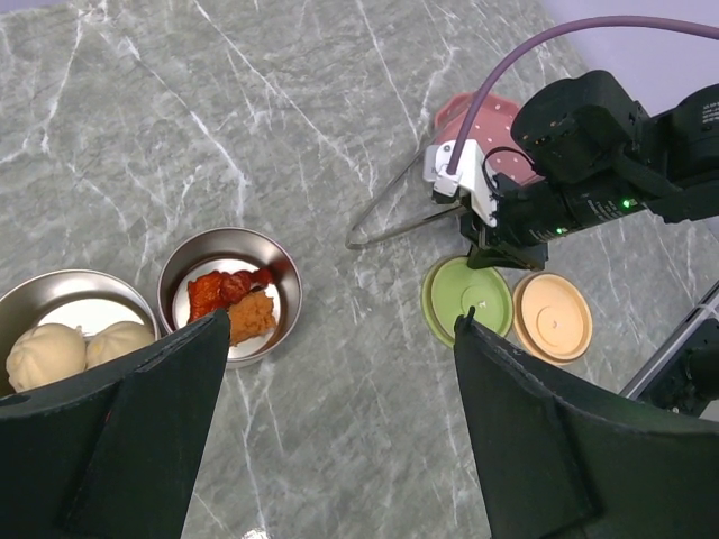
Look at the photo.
**Quick check: how far is the orange lid at 552,318 from the red-orange chunks at 207,293? Tell me briefly.**
Roughly 39.4 cm in a straight line.

**Is the surface at 136,146 more remote from the camera than the orange lid at 552,318?**
no

**I need to know which of the surface at 315,121 and the red-orange chunks at 207,293 is farther from the camera. Tell me briefly.**
The surface at 315,121 is deeper.

**What is the depth value of the surface at 276,147? Tell me briefly.**
Close to 49.0 cm.

**Let me check the distance from the surface at 276,147 to the surface at 315,121. Tell me briefly.**
Just about 6.2 cm.

**What's the range from the camera to the surface at 371,327? Tell me briefly.**
The surface at 371,327 sits about 45.9 cm away.

**Find the depth of the surface at 310,420. Tell me briefly.**
Depth: 41.0 cm.

